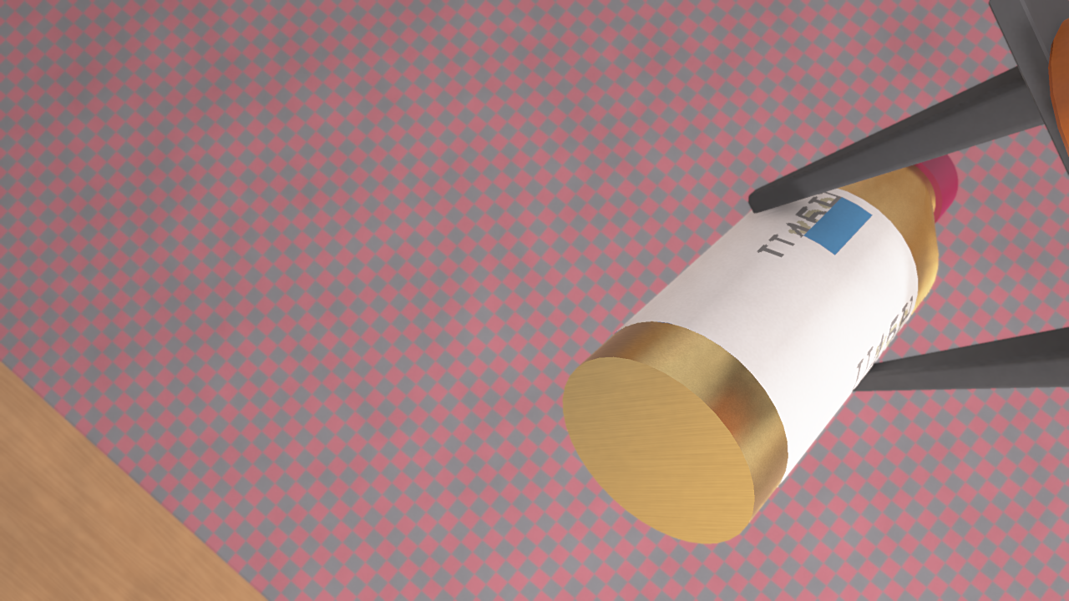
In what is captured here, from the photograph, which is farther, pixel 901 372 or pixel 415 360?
pixel 415 360

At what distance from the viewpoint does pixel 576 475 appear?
0.567 meters

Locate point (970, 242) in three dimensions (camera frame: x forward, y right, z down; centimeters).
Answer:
(58.2, 26.5, -3.5)

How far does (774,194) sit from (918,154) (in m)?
0.041

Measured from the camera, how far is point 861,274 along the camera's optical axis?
0.768 feet

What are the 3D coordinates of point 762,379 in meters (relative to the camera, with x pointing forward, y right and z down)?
(0.206, 0.049, 0.017)

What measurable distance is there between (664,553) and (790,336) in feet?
1.221

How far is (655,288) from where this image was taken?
1.912 ft

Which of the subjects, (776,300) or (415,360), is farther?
(415,360)

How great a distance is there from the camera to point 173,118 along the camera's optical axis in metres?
0.606

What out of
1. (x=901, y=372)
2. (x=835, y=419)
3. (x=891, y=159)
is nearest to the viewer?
(x=891, y=159)

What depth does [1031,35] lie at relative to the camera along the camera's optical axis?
181 millimetres

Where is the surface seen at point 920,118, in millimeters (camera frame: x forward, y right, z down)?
(210, 85, -40)

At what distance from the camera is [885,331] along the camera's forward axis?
0.241 metres

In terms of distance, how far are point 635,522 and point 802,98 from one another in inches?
11.05

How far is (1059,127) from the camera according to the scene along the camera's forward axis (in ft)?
0.579

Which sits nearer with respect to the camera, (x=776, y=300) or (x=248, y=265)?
(x=776, y=300)

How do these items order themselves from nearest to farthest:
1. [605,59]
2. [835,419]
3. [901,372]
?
[901,372] < [835,419] < [605,59]

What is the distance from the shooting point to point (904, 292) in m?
0.246

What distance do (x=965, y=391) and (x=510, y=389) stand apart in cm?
27.0

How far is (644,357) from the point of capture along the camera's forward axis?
0.204 meters

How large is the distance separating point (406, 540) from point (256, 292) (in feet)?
0.576

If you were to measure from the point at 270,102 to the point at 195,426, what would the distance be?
0.207 meters
